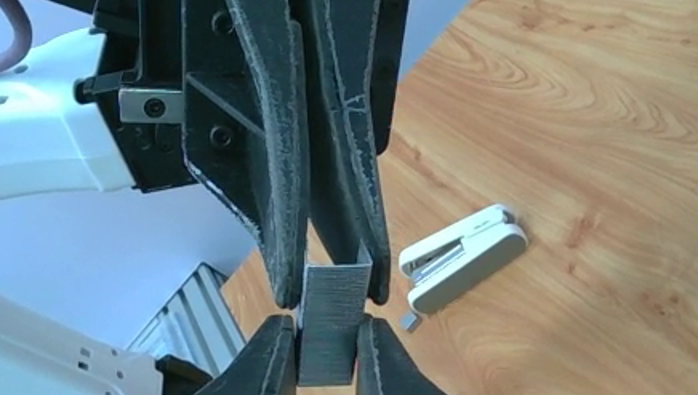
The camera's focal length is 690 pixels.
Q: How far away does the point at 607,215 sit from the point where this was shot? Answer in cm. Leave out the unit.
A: 50.8
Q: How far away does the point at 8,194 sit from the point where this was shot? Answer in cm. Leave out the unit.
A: 31.2
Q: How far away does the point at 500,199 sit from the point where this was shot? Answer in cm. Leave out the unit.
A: 58.5
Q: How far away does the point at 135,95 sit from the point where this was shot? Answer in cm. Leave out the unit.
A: 19.5
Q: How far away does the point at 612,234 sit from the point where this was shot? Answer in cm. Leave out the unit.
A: 49.7
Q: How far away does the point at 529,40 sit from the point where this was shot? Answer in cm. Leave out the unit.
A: 67.1
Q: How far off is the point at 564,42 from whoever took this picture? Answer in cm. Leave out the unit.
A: 63.8
